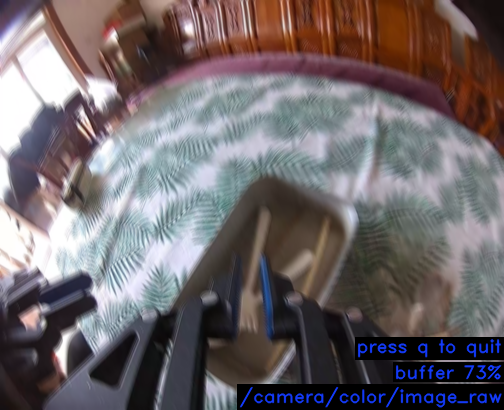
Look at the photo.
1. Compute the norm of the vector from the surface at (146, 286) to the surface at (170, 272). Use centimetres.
about 4.8 centimetres
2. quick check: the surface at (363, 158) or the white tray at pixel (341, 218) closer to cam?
the white tray at pixel (341, 218)
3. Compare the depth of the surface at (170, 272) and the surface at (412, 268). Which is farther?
the surface at (170, 272)
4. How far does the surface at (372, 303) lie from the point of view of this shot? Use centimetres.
about 16.6 centimetres
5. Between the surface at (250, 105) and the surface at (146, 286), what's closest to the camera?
the surface at (146, 286)
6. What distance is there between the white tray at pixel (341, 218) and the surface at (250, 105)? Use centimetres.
about 32.9 centimetres
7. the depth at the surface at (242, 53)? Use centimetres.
about 96.3 centimetres
